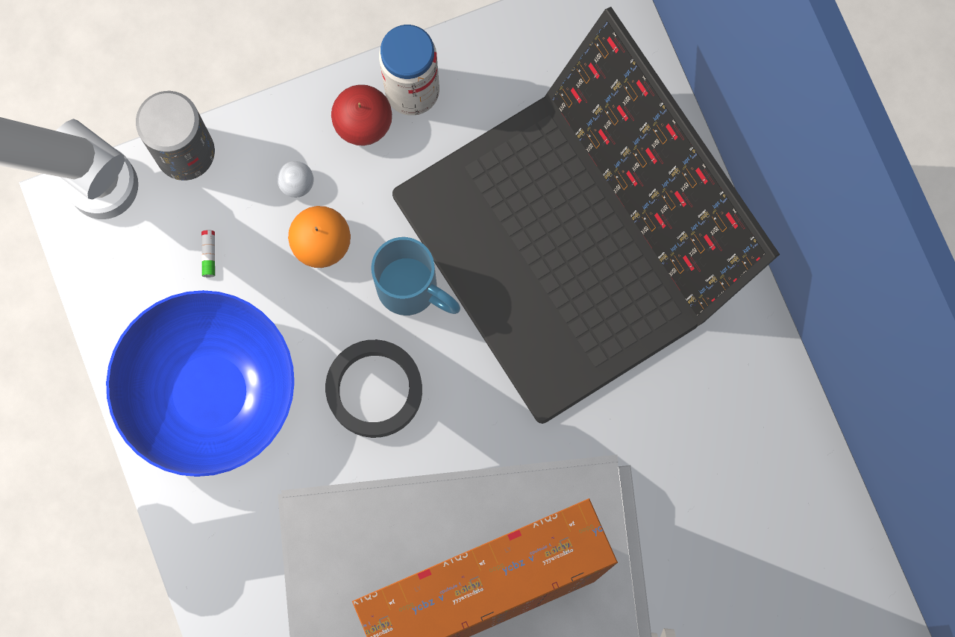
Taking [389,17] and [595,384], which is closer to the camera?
[595,384]

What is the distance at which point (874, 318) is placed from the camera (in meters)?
1.67

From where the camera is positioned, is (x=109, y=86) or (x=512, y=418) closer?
(x=512, y=418)

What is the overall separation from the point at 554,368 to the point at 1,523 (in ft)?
3.97

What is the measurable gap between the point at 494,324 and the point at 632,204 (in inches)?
7.75

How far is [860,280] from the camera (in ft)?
5.46

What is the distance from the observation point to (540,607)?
157.6cm

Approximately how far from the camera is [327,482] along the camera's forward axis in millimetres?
1942

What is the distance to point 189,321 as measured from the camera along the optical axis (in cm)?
195.0

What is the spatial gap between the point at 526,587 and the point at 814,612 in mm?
708

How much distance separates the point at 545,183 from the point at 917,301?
56.7 cm

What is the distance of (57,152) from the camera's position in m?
1.77

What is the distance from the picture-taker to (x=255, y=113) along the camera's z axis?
2.02 meters

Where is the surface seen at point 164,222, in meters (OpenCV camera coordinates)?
(-0.344, -0.105, 1.997)

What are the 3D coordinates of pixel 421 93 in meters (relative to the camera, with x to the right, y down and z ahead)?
(-0.060, -0.241, 1.947)

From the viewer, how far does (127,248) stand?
199.2 centimetres

